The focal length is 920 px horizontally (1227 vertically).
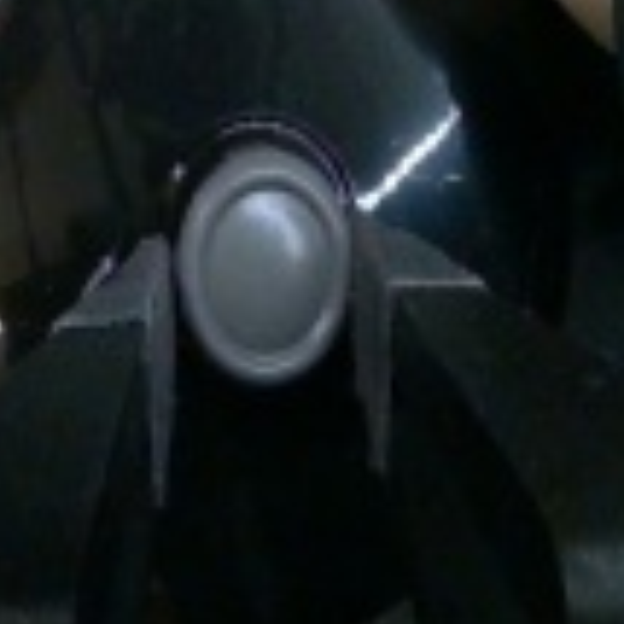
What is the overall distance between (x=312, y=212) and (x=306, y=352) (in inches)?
0.61

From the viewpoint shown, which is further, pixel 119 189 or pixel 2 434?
pixel 119 189

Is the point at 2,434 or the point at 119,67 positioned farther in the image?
the point at 119,67

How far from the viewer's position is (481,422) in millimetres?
93

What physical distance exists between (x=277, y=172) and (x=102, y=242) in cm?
3.5

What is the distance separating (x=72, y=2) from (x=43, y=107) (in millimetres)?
14

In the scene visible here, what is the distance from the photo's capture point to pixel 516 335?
0.108 m

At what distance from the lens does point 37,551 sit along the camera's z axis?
0.246ft

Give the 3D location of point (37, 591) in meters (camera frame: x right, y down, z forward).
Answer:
(-0.022, 0.016, 0.072)

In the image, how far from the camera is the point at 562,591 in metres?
0.077

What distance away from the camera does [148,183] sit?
15.1 centimetres

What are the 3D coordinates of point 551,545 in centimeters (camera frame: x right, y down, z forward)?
(1.9, 1.4, 7.9)

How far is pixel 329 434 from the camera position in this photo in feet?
0.530

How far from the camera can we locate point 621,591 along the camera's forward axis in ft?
0.250

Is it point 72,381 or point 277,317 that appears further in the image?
point 277,317

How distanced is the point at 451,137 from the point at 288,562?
62mm

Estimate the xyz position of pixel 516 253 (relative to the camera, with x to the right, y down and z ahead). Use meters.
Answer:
(0.035, -0.008, 0.165)

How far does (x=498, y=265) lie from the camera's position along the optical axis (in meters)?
0.164

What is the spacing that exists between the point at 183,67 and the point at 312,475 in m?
0.057

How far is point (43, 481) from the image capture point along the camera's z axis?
8.3cm
